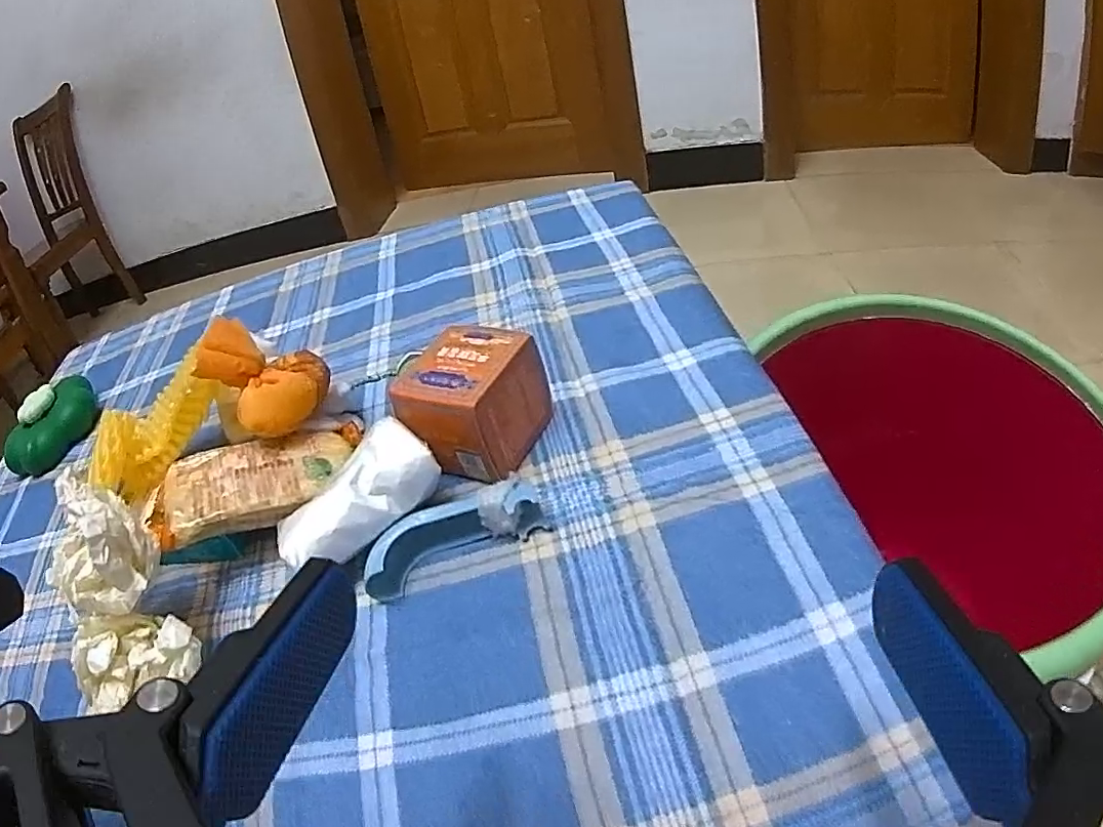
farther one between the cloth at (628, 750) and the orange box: the orange box
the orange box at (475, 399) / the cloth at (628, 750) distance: 13.3 cm
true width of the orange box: 5.9 cm
